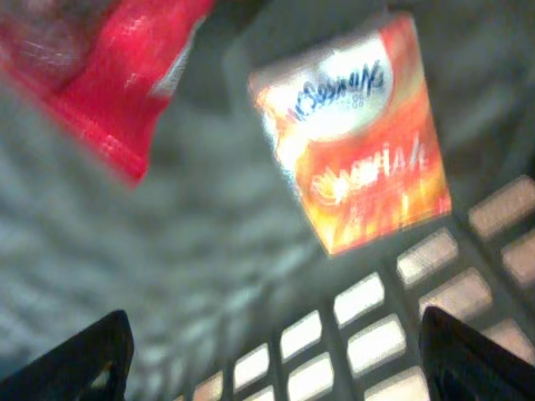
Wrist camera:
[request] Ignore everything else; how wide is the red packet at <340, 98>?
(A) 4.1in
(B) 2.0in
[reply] (B)
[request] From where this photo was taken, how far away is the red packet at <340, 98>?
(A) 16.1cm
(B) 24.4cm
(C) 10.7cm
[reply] (C)
